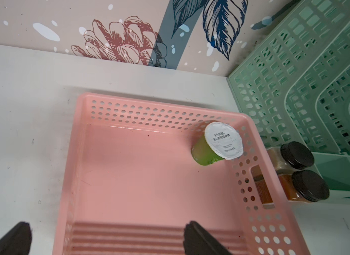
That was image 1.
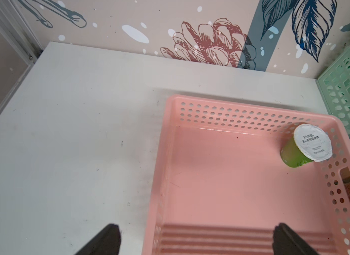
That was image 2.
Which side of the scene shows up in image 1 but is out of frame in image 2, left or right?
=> right
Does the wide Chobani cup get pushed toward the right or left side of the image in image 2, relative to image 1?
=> right
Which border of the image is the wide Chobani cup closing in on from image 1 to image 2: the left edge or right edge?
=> right edge
